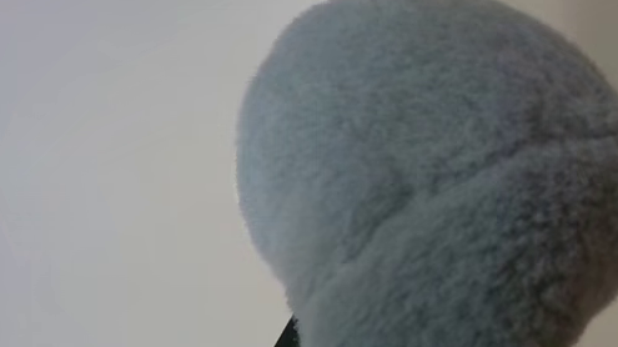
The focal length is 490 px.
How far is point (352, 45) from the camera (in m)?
0.066
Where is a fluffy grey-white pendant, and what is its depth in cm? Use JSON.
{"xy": [437, 217], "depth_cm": 5.7}
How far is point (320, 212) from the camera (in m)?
0.061
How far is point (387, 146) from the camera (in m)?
0.061
